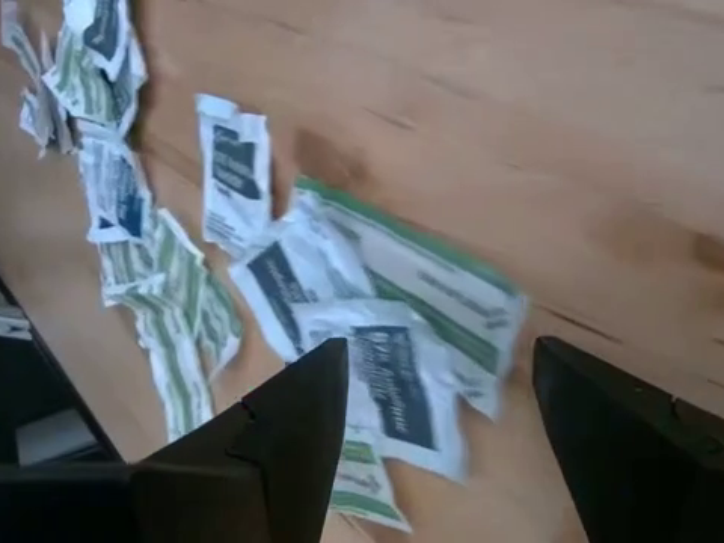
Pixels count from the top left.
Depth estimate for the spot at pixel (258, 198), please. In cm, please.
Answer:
16.6 centimeters
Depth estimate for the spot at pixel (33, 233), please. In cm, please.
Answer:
37.6 centimeters
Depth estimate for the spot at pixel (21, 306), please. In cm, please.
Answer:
45.4 centimeters
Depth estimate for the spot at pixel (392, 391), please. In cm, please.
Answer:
13.8 centimeters
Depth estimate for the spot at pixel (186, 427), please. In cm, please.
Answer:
23.6 centimeters
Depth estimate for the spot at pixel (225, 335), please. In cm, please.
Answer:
20.0 centimeters
